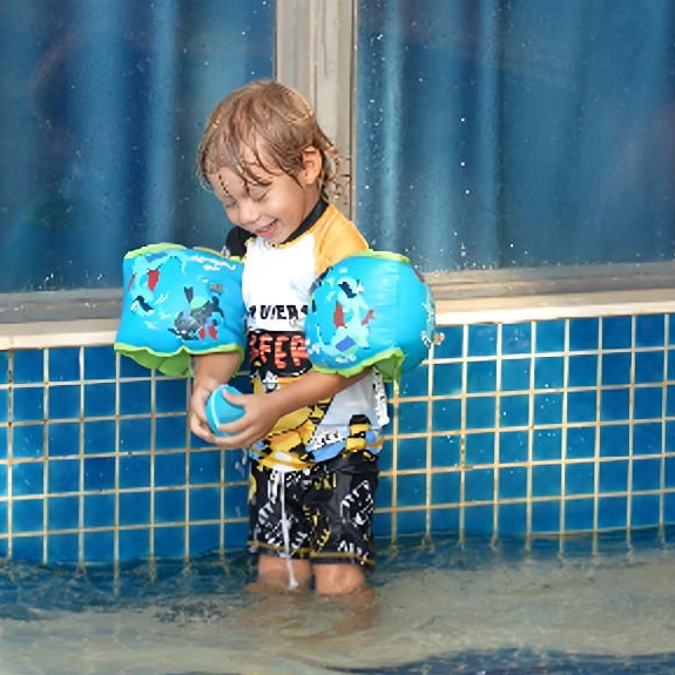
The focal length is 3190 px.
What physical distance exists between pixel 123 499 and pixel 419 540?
89 cm

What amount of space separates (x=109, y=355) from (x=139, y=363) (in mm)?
233

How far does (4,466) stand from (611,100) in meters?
2.10

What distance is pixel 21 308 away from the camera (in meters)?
8.29

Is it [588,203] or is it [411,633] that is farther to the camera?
[588,203]

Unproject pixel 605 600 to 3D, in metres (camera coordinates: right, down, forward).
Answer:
(0.68, 0.67, 8.14)

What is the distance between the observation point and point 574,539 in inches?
350

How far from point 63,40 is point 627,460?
2.04 meters

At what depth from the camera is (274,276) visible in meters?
7.59

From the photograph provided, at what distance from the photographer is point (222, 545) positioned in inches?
334

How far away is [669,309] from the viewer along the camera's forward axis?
28.9 feet

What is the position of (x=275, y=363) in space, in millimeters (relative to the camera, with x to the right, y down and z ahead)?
(-150, 62, 7666)

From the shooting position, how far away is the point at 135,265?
7.76 m

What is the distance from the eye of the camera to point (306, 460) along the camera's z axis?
306 inches

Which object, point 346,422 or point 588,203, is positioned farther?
point 588,203

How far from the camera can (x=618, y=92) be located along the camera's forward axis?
29.5 ft

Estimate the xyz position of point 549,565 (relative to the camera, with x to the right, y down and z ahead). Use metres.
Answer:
(0.57, 0.61, 8.58)

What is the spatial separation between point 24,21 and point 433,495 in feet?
5.70

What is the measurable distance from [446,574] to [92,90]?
1570 millimetres

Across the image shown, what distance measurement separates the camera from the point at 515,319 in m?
8.60
